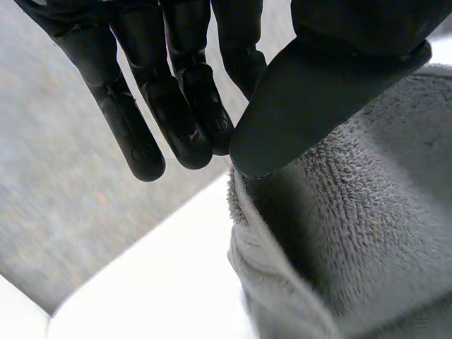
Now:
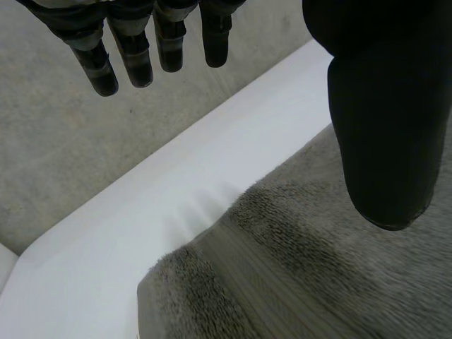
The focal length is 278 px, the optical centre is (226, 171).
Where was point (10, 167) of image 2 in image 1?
[50, 237]
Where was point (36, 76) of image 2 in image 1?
[76, 164]
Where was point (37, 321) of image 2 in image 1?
out of view
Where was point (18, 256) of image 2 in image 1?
[49, 315]
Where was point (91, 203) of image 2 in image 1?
[116, 265]
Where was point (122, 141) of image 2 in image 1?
[142, 210]
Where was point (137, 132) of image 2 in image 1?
[154, 201]
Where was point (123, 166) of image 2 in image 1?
[142, 231]
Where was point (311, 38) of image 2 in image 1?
hidden
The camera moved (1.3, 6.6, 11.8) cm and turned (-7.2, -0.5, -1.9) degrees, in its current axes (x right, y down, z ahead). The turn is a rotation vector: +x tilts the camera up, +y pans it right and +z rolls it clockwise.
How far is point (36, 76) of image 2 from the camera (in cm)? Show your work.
In image 1: (76, 164)
Lens distortion: small
With the camera's turn undone = (76, 164) rotated by (7.2, 0.5, 1.9) degrees = (78, 124)
Disparity in y = 124 - 76 = 48 px
Pixels from centre = 124 - 171 = -47 px
Depth = (focal length * move down - pixels from centre * move ahead) / disparity = (278 * 6.6 - (-47) * 11.8) / 48 = (1834.8 - (-554.6)) / 48 = 2389.4 / 48 = 49.8 cm
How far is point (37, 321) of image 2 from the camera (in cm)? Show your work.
In image 1: out of view, so can't triangulate
Estimated depth ~ 31.8 cm
